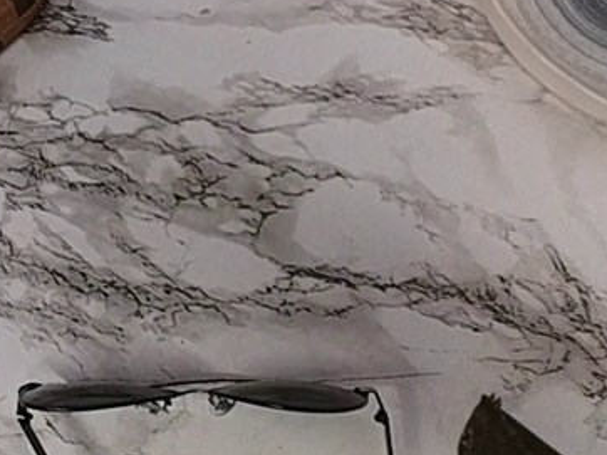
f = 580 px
Query: From where this photo was taken, how far away is pixel (x=453, y=245)?
Result: 0.263 m
Query: Could you estimate how far pixel (x=401, y=452) is from the camera?
Result: 0.233 m
Query: At what distance from the camera does pixel (x=77, y=217) appear?
Result: 0.262 m
Query: Where along the depth axis is pixel (x=190, y=205), counting from the camera?
Result: 0.266 m
Query: Looking at this photo, what's the depth of pixel (x=396, y=309)?
Result: 0.253 m
